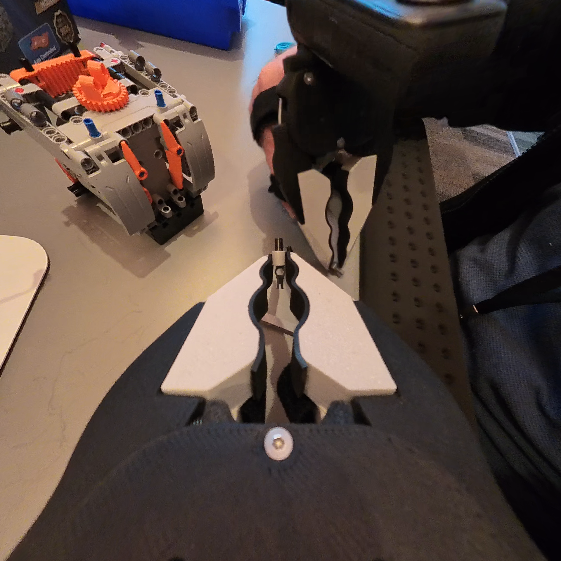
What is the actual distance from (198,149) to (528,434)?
0.343 metres

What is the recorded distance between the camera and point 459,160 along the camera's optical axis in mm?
1623

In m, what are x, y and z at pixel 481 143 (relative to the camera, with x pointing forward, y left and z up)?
(1.764, -1.505, 1.024)

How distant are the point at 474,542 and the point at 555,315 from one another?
244 mm

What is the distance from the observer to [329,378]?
0.066 m

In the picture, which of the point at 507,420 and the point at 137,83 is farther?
the point at 507,420

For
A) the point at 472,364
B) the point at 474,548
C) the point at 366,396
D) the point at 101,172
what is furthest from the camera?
the point at 472,364

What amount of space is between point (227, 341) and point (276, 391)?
13.4 cm

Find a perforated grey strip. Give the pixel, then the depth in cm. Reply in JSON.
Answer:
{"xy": [410, 258], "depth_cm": 24.6}

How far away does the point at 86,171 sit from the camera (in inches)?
5.42

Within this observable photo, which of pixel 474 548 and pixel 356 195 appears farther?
pixel 356 195

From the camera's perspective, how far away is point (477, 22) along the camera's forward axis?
0.072m

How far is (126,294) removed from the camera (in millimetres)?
199

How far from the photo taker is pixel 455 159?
5.311 feet

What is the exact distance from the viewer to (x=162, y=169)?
0.189 m

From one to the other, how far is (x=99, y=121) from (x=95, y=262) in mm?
114

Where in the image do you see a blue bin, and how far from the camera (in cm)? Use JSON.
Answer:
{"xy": [170, 18], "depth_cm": 33.7}

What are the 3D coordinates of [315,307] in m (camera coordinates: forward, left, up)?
(0.092, -0.014, -0.011)

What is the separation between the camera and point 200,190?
0.216 m
